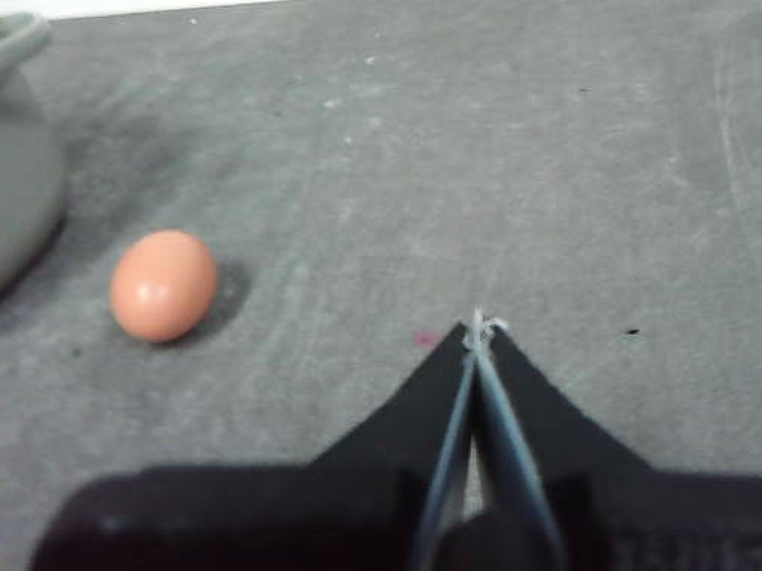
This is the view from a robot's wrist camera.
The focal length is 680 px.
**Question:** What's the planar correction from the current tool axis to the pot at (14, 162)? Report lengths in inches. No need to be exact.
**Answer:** 9 to the left, then 1 down

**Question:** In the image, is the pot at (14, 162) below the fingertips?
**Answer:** no

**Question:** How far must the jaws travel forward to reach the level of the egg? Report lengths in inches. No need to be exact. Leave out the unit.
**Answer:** 6

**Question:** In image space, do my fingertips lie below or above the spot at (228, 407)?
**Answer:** above

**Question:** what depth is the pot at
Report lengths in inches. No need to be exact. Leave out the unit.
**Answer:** 13

